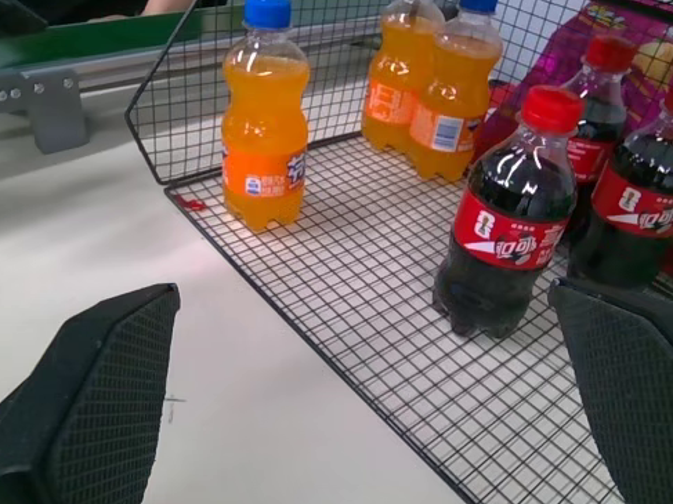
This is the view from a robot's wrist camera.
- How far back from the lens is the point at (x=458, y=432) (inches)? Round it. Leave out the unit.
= 12
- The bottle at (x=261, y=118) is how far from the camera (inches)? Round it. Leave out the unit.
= 14
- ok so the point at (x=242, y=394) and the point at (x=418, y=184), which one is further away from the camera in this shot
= point at (x=418, y=184)
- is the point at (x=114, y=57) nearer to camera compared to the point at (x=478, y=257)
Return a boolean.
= False
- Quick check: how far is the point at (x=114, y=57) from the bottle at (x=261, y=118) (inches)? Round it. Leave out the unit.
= 8
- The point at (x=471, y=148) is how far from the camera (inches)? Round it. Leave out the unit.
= 19
